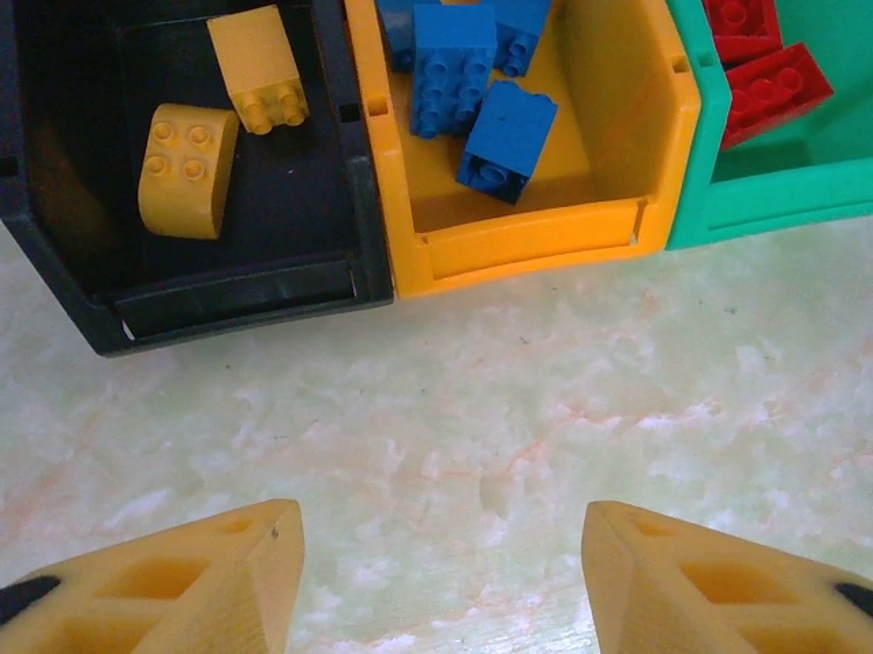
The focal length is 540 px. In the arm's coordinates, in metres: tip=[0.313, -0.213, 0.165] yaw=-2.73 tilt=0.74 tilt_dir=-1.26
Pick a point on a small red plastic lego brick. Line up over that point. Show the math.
Small red plastic lego brick: pixel (783, 85)
Going straight down, the gripper lands at: (413, 465)
Error right in the image ≈ 0.179 m
Error up in the image ≈ 0.184 m
Image right, in the arm's axes = (cos(yaw), sin(yaw)) = (cos(-2.73), sin(-2.73)) = (-0.916, -0.400)
Image up, in the arm's axes = (-sin(yaw), cos(yaw)) = (0.400, -0.916)
Move = error right × image right + error up × image up = 0.179 × (-0.916, -0.400) + 0.184 × (0.400, -0.916) = (-0.090, -0.240) m
New position = tip + move = (0.313, -0.213) + (-0.090, -0.240) = (0.223, -0.453) m
Distance to move = √((-0.090)² + (-0.240)²) = 0.256 m
Lined up to begin with (within 0.02 m)? 0.256 ≥ 0.02, so no
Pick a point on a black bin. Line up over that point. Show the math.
Black bin: pixel (89, 67)
Going straight down, the gripper lands at: (413, 465)
Error right in the image ≈ -0.144 m
Error up in the image ≈ 0.167 m
Image right, in the arm's axes = (cos(yaw), sin(yaw)) = (cos(-2.73), sin(-2.73)) = (-0.916, -0.400)
Image up, in the arm's axes = (-sin(yaw), cos(yaw)) = (0.400, -0.916)
Move = error right × image right + error up × image up = -0.144 × (-0.916, -0.400) + 0.167 × (0.400, -0.916) = (0.199, -0.095) m
New position = tip + move = (0.313, -0.213) + (0.199, -0.095) = (0.512, -0.308) m
Distance to move = √(0.199² + (-0.095)²) = 0.221 m
Lined up to begin with (within 0.02 m)? 0.221 ≥ 0.02, so no
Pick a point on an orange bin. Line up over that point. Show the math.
Orange bin: pixel (489, 237)
Going straight down, the gripper lands at: (413, 465)
Error right in the image ≈ 0.028 m
Error up in the image ≈ 0.091 m
Image right, in the arm's axes = (cos(yaw), sin(yaw)) = (cos(-2.73), sin(-2.73)) = (-0.916, -0.400)
Image up, in the arm's axes = (-sin(yaw), cos(yaw)) = (0.400, -0.916)
Move = error right × image right + error up × image up = 0.028 × (-0.916, -0.400) + 0.091 × (0.400, -0.916) = (0.011, -0.095) m
New position = tip + move = (0.313, -0.213) + (0.011, -0.095) = (0.324, -0.308) m
Distance to move = √(0.011² + (-0.095)²) = 0.096 m
Lined up to begin with (within 0.02 m)? 0.096 ≥ 0.02, so no
